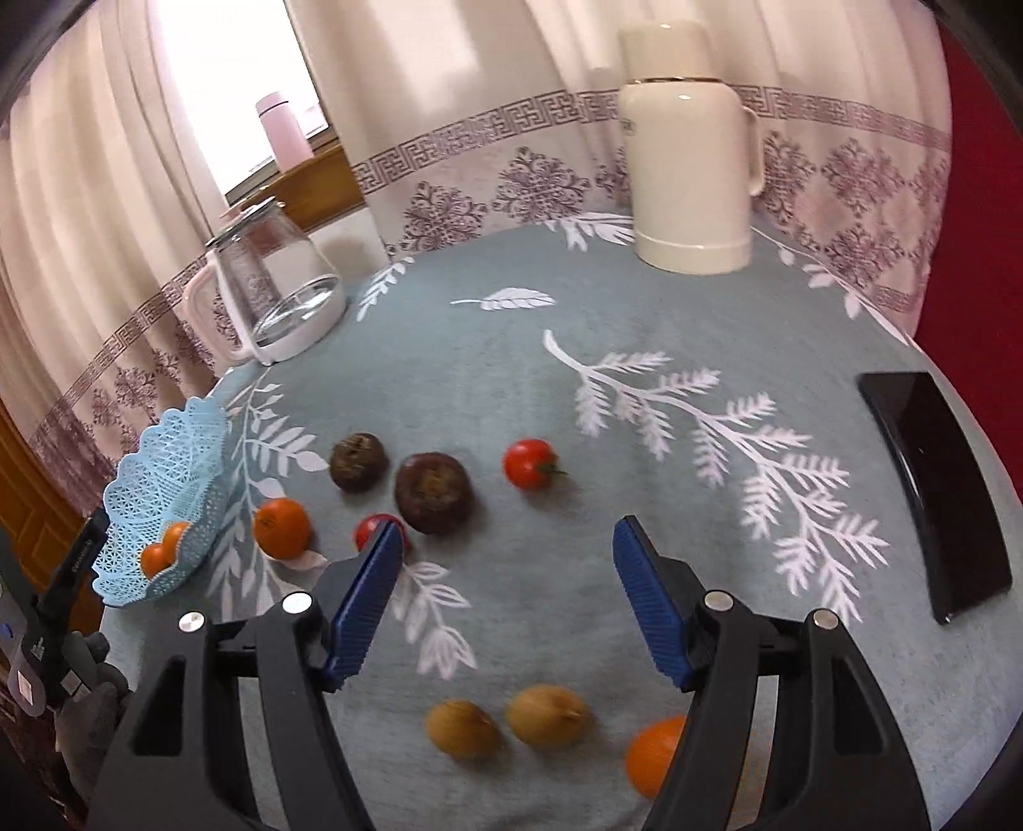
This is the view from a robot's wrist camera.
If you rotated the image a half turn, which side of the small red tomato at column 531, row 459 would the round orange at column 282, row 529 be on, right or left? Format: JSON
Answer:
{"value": "right"}
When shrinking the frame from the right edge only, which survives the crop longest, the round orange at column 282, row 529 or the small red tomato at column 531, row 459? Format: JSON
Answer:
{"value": "the round orange"}
